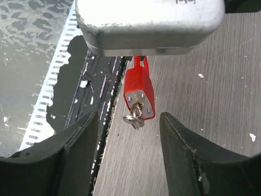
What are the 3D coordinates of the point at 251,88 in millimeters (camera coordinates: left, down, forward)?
(-167, -13, 290)

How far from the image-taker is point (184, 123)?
11.60 inches

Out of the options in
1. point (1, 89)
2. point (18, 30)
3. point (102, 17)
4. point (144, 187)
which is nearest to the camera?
point (102, 17)

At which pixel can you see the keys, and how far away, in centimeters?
[134,117], 16.0 centimeters

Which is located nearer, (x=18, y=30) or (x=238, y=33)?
(x=238, y=33)

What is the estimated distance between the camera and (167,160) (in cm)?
11.8

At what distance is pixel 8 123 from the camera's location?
0.35m

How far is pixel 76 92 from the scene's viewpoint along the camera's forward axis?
0.34m

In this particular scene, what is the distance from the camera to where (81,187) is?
103 mm

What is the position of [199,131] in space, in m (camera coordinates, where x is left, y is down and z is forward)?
(-0.093, 0.045, 0.287)

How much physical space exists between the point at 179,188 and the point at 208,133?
0.21 m

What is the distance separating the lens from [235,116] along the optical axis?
11.14 inches

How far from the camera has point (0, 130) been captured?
13.72 inches

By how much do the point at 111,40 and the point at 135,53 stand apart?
0.64 inches

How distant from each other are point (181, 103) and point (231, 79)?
0.08 metres

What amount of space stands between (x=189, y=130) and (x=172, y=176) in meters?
0.02

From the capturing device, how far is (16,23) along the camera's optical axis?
0.42 metres

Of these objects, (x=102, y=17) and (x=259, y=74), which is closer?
(x=102, y=17)
